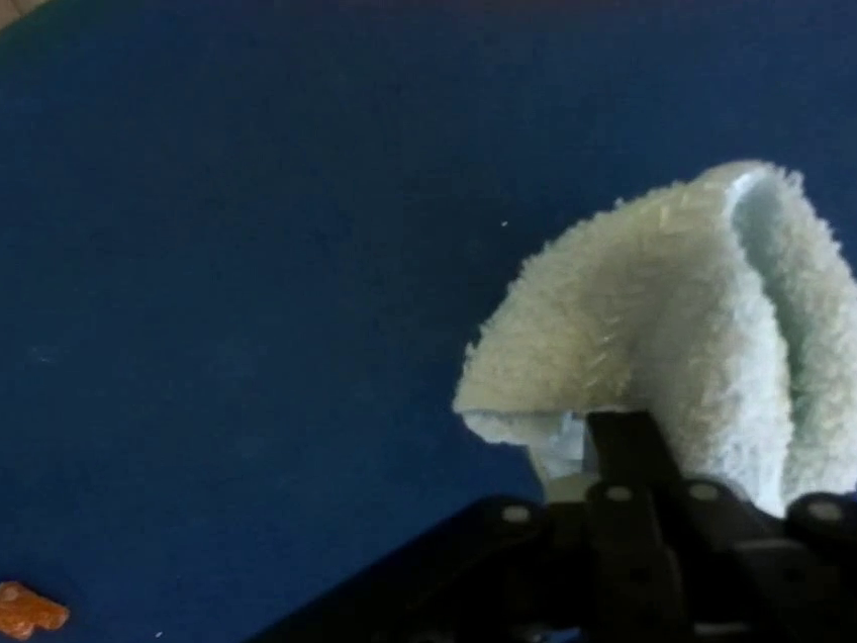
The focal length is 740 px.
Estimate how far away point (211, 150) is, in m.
0.268
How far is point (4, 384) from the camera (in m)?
0.291
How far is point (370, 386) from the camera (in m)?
0.289
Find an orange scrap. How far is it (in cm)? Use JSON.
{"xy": [16, 611], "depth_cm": 30.7}
